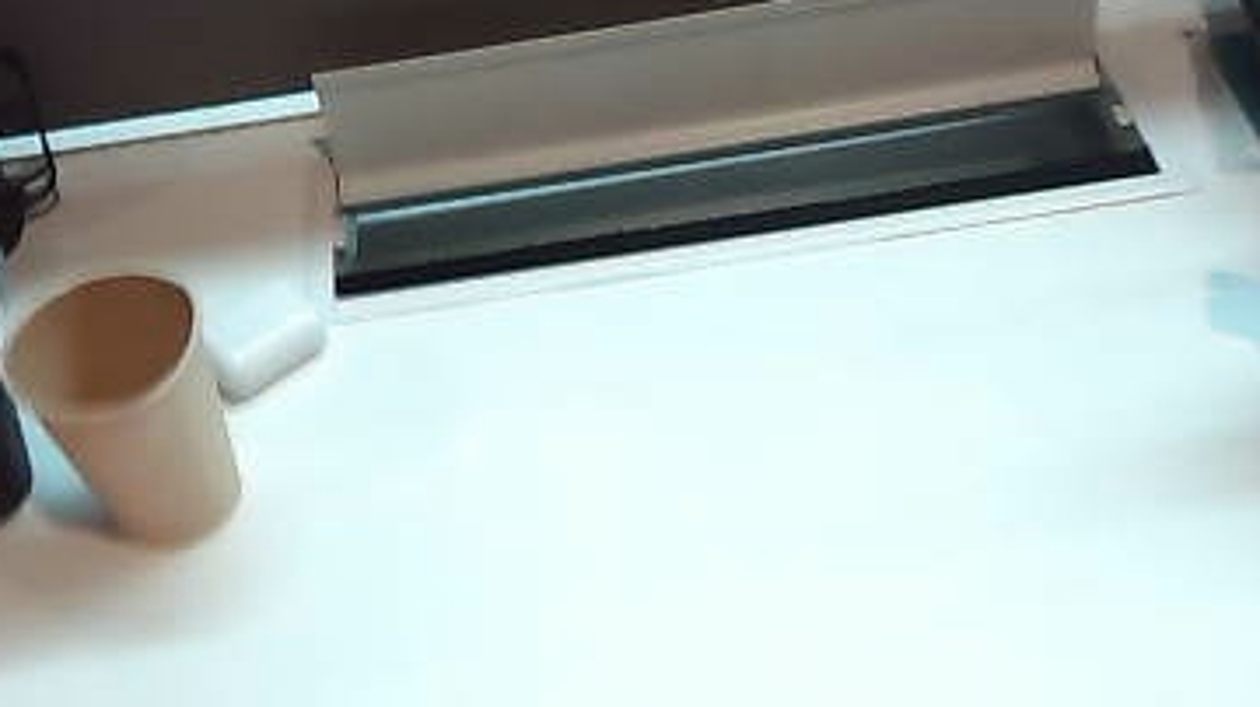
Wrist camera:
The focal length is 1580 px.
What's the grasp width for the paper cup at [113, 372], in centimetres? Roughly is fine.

6 centimetres

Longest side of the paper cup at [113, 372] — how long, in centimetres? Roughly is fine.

10 centimetres

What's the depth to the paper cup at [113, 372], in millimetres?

614 millimetres

